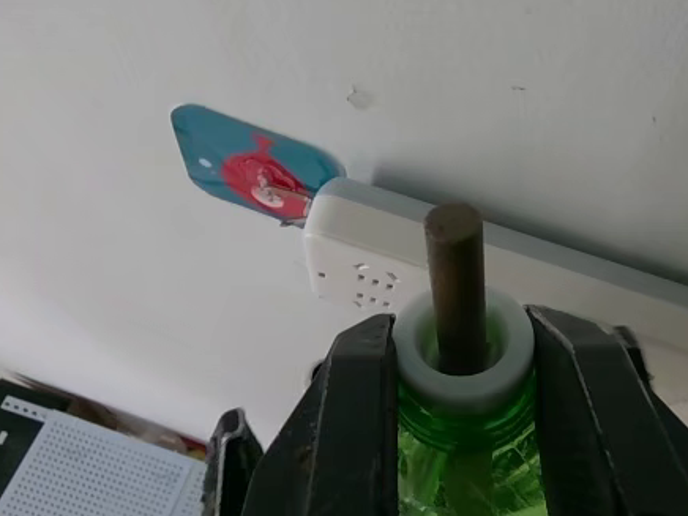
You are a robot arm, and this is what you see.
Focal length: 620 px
Determine whether the green liquid bottle near column 458, row 477 is positioned at a distance of less than 2 in from the camera. Reply YES or NO.
Answer: NO.
Is the gap between the camera and point column 565, row 32 smaller than 11 in? Reply YES or NO.
Answer: YES.
In this image, is point column 631, row 459 over 6 in away from the camera? Reply YES or NO.
Answer: NO.
how far away is point column 373, row 202 from the camera in this shot
Answer: 8.7 in.
